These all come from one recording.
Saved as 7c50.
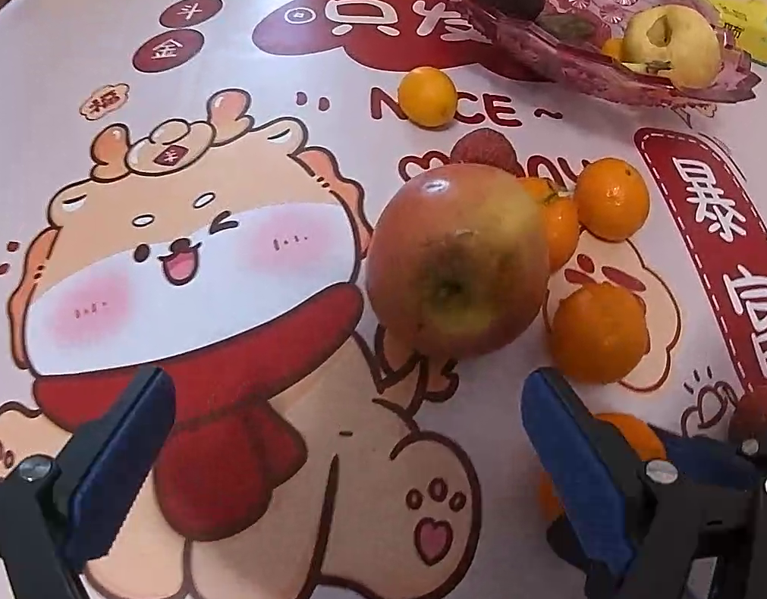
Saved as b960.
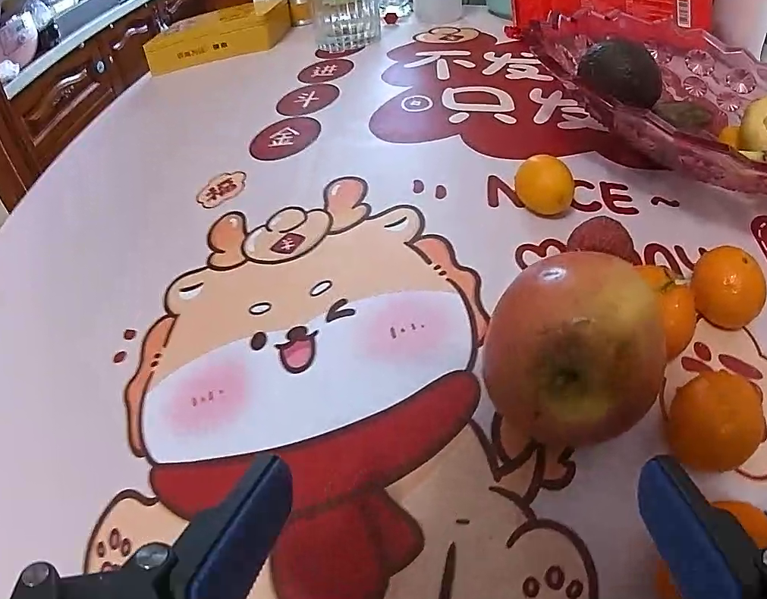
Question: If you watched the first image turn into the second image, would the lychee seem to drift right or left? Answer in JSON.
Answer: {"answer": "right"}

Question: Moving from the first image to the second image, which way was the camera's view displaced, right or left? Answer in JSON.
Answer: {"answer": "left"}

